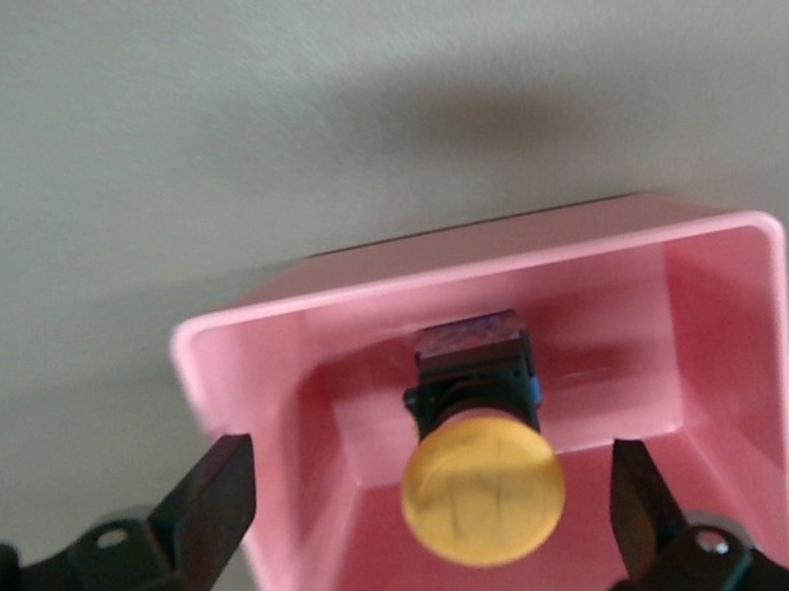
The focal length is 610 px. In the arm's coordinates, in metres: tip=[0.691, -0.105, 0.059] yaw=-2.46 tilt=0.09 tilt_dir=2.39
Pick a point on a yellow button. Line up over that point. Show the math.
Yellow button: pixel (483, 486)
Spot straight below the gripper: (438, 454)
Error right in the image ~ 0.012 m
Error up in the image ~ 0.005 m (measured in the arm's xy plane; from this camera angle, the point appears below the landing spot)
Image right, in the arm's axes = (cos(yaw), sin(yaw)) = (cos(-2.46), sin(-2.46)) = (-0.777, -0.630)
Image up, in the arm's axes = (-sin(yaw), cos(yaw)) = (0.630, -0.777)
Move = error right * image right + error up * image up = 0.012 * (-0.777, -0.630) + 0.005 * (0.630, -0.777) = (-0.006, -0.011) m
Goal = tip + move = (0.691, -0.105) + (-0.006, -0.011) = (0.685, -0.116) m
Distance to move = sqrt((-0.006)**2 + (-0.011)**2) = 0.013 m
Lined up before moving (within 0.02 m)? 0.013 < 0.02, so yes
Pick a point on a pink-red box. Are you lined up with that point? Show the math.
Pink-red box: pixel (651, 301)
Spot straight below the gripper: (438, 454)
Error right in the image ~ 0.075 m
Error up in the image ~ 0.023 m
Image right, in the arm's axes = (cos(yaw), sin(yaw)) = (cos(-2.46), sin(-2.46)) = (-0.777, -0.630)
Image up, in the arm's axes = (-sin(yaw), cos(yaw)) = (0.630, -0.777)
Move = error right * image right + error up * image up = 0.075 * (-0.777, -0.630) + 0.023 * (0.630, -0.777) = (-0.044, -0.065) m
Goal = tip + move = (0.691, -0.105) + (-0.044, -0.065) = (0.647, -0.170) m
Distance to move = sqrt((-0.044)**2 + (-0.065)**2) = 0.078 m
Lined up (within 0.02 m)? 0.078 >= 0.02, so no
